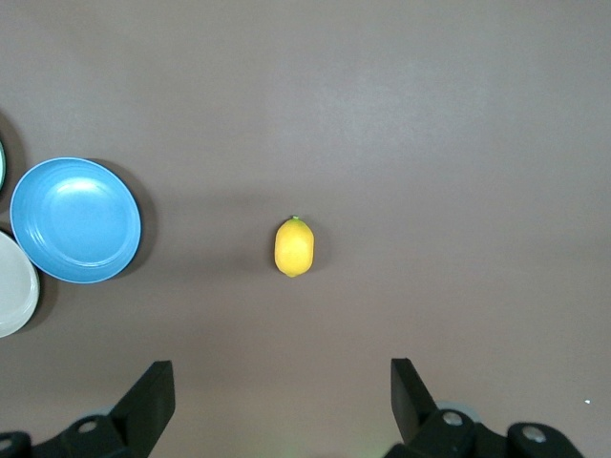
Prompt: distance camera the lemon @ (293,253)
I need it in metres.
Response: 0.542 metres

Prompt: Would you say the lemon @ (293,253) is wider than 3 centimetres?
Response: Yes

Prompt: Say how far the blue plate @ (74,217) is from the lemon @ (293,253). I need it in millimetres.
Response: 360 millimetres

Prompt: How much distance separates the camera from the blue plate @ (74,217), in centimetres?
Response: 58.8 centimetres

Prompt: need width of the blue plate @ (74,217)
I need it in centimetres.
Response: 20.1 centimetres

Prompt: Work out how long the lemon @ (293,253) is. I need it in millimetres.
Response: 92 millimetres

